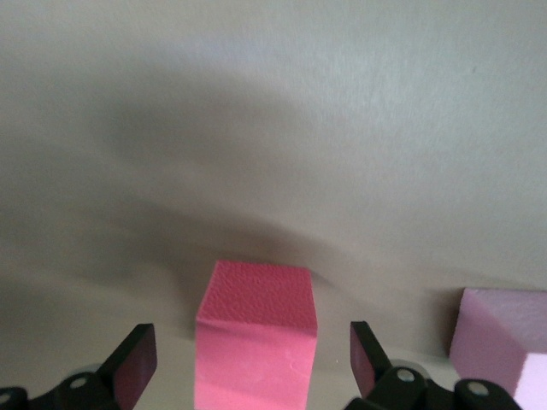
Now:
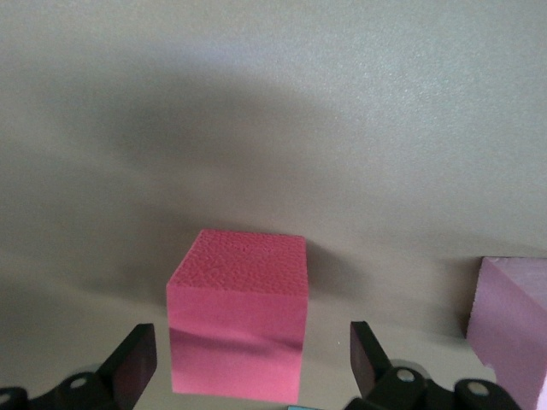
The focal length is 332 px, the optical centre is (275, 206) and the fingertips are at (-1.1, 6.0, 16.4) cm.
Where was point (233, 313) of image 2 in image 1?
[253, 343]
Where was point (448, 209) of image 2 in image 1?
[435, 246]
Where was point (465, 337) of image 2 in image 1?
[448, 357]
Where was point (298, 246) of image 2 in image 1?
[305, 278]
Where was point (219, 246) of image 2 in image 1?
[235, 278]
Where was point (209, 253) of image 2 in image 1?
[228, 285]
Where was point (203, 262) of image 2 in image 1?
[224, 295]
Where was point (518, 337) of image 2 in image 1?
[492, 360]
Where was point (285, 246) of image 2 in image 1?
[293, 279]
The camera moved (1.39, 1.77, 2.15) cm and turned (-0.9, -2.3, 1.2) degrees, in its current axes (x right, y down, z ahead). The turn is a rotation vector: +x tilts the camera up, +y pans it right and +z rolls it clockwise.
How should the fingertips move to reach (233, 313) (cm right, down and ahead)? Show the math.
In image 1: (253, 343)
Lens distortion: small
Without the rotation = (253, 343) rotated by (0.9, 2.3, -1.2) degrees = (269, 337)
Parallax in x = 269 - 233 = 36 px
Pixels from centre = 269 - 275 = -6 px
Depth = (focal length * move right - pixels from centre * move ahead) / parallax = (332 * 1.39 - (-6) * 2.15) / 36 = (461.48 - (-12.9)) / 36 = 474.38 / 36 = 13.2 cm
Right of the camera = (x - centre x) * depth / focal length = (233 - 275) * 13.2 / 332 = -1.7 cm
Down from the camera = (y - centre y) * depth / focal length = (313 - 206) * 13.2 / 332 = 4.3 cm
Offset = (right, down, depth) - fingertips = (-1.7, 4.3, 13.2) - (-1.1, 6.0, 16.4) = (-0.6, -1.7, -3.2) cm
Between the fingers? no
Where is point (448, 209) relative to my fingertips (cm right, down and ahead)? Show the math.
In image 1: (435, 246)
Lens distortion: small
Without the rotation = (435, 246) rotated by (0.9, 2.3, -1.2) degrees = (452, 238)
Parallax in y = 238 - 209 = 29 px
Pixels from centre = 238 - 206 = 32 px
Depth = (focal length * move down - pixels from centre * move ahead) / parallax = (332 * 1.77 - 32 * 2.15) / 29 = (587.64 - 68.8) / 29 = 518.84 / 29 = 17.9 cm
Right of the camera = (x - centre x) * depth / focal length = (448 - 275) * 17.9 / 332 = 9.3 cm
Down from the camera = (y - centre y) * depth / focal length = (209 - 206) * 17.9 / 332 = 0.2 cm
Offset = (right, down, depth) - fingertips = (9.3, 0.2, 17.9) - (-1.1, 6.0, 16.4) = (10.4, -5.8, 1.5) cm
Between the fingers? no
